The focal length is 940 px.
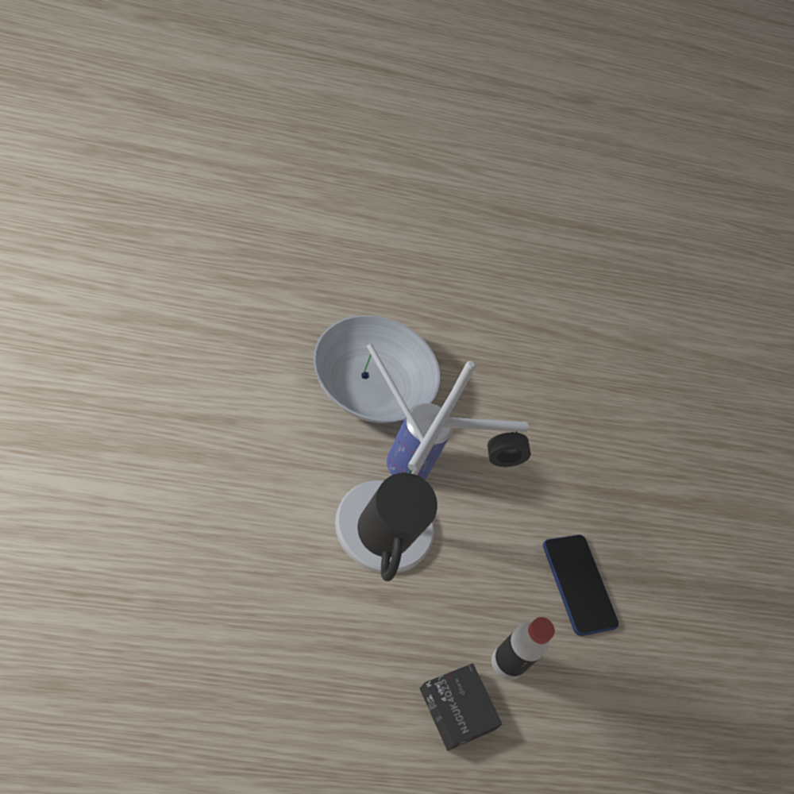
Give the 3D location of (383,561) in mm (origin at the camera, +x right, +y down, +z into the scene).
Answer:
(-14, 178, 1019)

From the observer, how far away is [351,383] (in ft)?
4.705

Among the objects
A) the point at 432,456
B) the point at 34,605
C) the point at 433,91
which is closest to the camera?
the point at 34,605

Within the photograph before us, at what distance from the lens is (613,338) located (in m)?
1.635

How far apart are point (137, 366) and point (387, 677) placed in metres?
0.564

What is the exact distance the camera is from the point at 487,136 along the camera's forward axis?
186.0 centimetres

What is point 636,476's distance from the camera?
4.848ft

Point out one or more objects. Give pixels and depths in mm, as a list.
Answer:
- box (460, 707): 1168 mm

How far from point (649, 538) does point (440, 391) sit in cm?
38.8

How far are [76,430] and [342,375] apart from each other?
394 mm

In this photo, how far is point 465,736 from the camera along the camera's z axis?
3.771 ft

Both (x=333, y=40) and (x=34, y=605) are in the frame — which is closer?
(x=34, y=605)

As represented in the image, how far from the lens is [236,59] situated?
1799 mm

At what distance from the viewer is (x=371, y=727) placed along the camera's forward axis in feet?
3.785

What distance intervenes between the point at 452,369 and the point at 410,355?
82 millimetres

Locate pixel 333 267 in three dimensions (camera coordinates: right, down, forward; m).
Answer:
(-0.106, -0.214, 1.562)

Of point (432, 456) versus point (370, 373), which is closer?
point (432, 456)

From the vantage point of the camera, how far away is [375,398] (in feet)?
4.687
